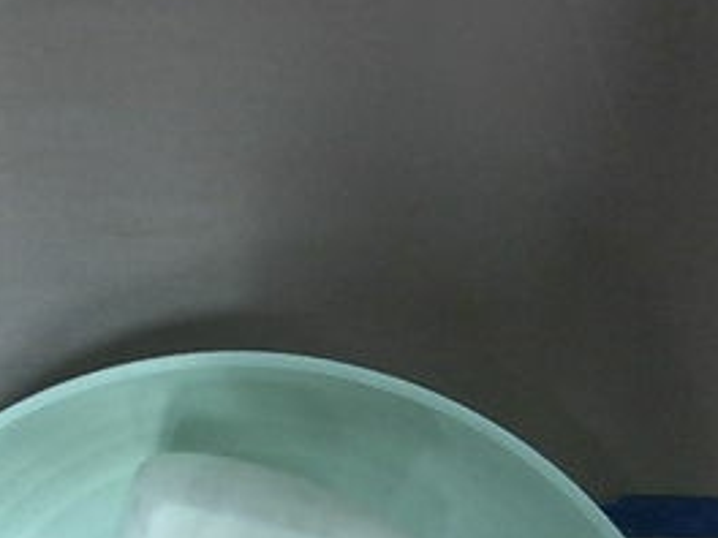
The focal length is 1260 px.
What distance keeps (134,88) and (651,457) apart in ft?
0.453

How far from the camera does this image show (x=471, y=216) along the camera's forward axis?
0.273m

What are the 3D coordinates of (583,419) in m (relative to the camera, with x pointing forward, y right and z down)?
(0.279, 0.049, 0.033)

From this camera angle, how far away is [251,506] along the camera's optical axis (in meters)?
0.236

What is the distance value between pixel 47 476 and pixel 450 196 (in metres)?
0.105

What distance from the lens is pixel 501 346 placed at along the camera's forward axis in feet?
0.909

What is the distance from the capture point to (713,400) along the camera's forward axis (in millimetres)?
279

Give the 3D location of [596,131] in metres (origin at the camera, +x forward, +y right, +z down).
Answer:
(0.272, 0.050, -0.028)

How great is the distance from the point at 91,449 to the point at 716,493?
13.8cm

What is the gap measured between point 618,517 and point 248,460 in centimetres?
8.4

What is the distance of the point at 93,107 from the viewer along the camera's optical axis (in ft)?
0.886

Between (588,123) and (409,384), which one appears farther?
(588,123)

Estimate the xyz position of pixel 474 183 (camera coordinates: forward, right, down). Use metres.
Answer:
(0.273, 0.024, -0.018)

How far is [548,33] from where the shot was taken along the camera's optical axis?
269 millimetres

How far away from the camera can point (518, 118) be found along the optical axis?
27.1cm

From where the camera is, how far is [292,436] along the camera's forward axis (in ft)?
0.885

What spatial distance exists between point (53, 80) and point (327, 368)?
0.086m

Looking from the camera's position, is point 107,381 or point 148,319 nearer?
point 107,381

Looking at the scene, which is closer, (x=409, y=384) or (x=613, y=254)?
(x=409, y=384)

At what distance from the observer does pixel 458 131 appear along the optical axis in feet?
0.890

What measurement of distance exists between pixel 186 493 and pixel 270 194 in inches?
2.78
